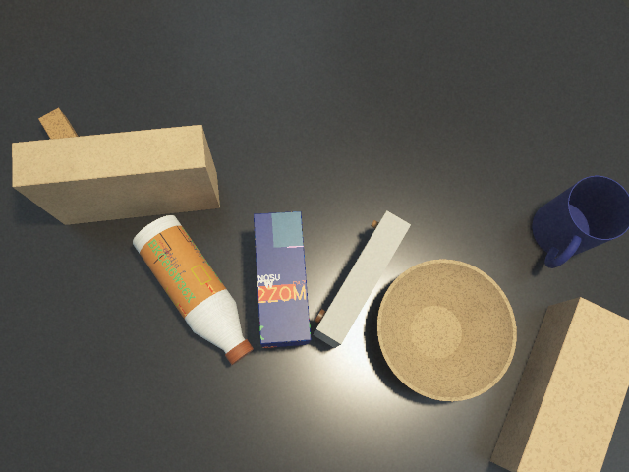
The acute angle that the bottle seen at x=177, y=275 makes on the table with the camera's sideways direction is 54°.
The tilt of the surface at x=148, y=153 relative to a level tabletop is 0°.
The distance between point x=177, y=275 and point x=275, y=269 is 110 millimeters.
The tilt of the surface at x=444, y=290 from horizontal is 45°.
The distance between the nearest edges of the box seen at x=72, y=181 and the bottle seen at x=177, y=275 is 13 millimeters.
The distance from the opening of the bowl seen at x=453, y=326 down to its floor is 49 millimeters.
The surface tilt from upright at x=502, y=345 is 36°.
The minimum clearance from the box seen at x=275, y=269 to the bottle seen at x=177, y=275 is 10 millimeters.
